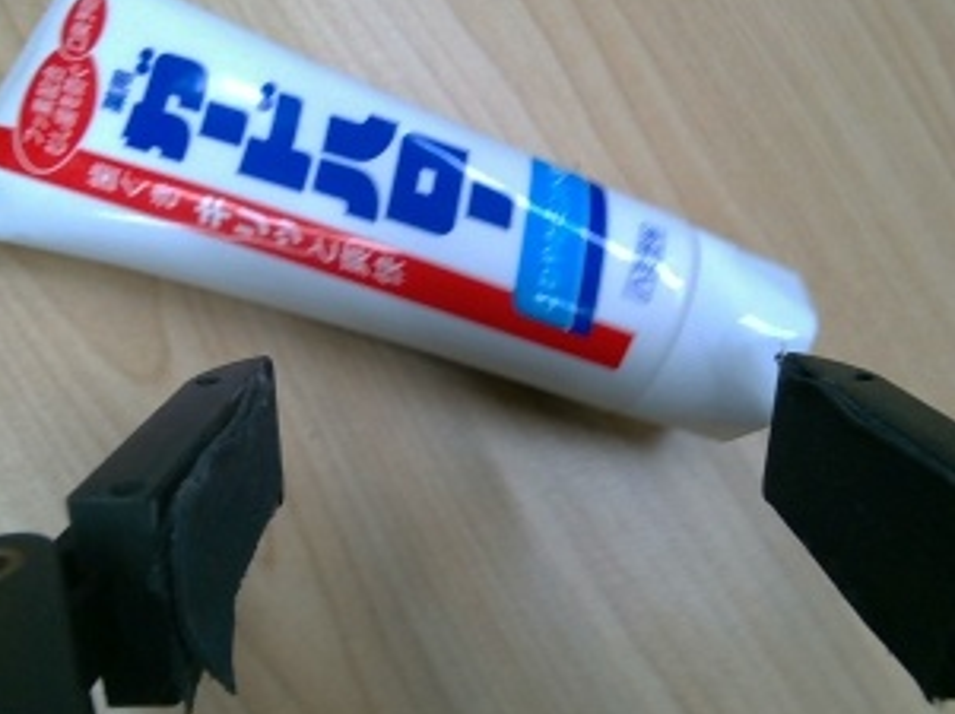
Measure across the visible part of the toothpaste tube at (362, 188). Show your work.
True span ~ 13.9 cm
Edge pixels: (2, 90), (809, 311)
Span in pixels = sqrt((809 - 2)**2 + (311 - 90)**2) = 837 px
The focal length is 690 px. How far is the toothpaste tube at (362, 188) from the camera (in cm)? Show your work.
Depth = focal length * true span / span in pixels = 690 * 13.9 / 837 = 11.5 cm
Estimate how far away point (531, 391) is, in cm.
14.9
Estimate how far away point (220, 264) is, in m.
0.12
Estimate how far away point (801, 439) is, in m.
0.09
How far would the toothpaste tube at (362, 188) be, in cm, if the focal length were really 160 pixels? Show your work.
Depth = focal length * true span / span in pixels = 160 * 13.9 / 837 = 2.7 cm
